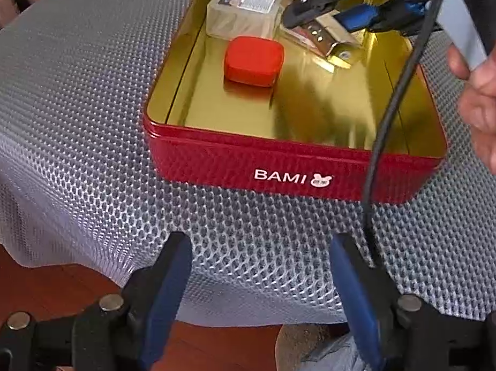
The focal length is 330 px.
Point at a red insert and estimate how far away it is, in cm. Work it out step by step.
Position in the image: (252, 60)
Edges: (225, 55), (281, 66)
Size in the image = √((281 − 225)² + (66 − 55)²) = 57 px
Physical size ≈ 4.4 cm
Distance from the camera = focal length × physical size / size in the image = 330 × 4.4 / 57 = 25.5 cm
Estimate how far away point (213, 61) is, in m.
0.26
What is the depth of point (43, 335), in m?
0.06
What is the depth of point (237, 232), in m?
0.19
